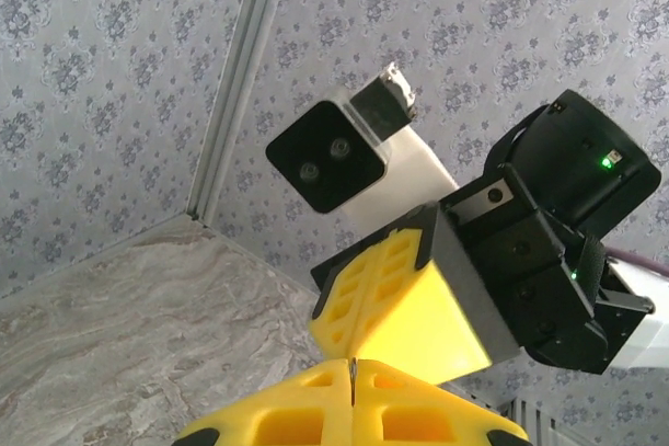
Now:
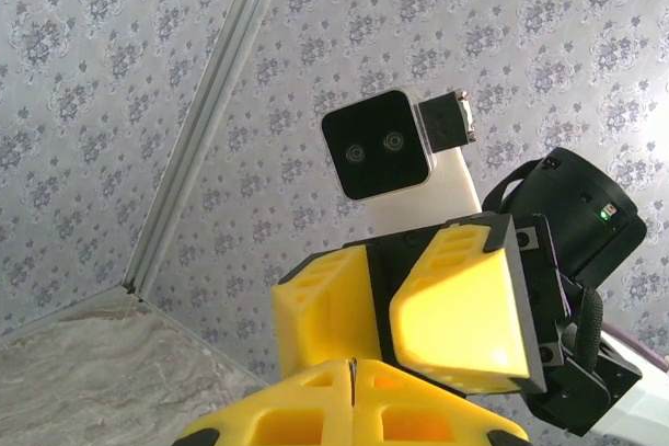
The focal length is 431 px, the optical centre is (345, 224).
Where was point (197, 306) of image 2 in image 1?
[258, 230]
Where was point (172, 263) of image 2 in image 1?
[231, 189]
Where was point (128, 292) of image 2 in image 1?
[192, 218]
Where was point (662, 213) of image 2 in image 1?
out of view
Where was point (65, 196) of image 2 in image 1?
[124, 122]
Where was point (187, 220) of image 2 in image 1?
[243, 145]
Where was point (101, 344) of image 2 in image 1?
[173, 267]
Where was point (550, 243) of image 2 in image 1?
moved
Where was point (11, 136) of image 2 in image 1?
[66, 59]
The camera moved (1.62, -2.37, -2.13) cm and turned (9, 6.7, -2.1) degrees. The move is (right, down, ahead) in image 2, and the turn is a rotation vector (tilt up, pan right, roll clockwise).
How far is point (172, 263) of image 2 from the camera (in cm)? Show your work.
Same point in image 1: (231, 189)
Lens distortion: small
Corrected for the turn = (231, 189) rotated by (-9, -6.7, 2.1) degrees = (175, 252)
Shift in y = 252 - 263 = -11 px
Pixels from centre = 252 - 224 = 28 px
Depth = (focal length * move down - pixels from centre * move ahead) / shift = (431 * (-2.37) - 28 * (-2.13)) / (-11) = (-1021.47 - (-59.64)) / (-11) = -961.83 / (-11) = 87.4 cm
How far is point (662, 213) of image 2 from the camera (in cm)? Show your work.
Same point in image 1: out of view, so can't triangulate
Estimated depth: about 63.0 cm
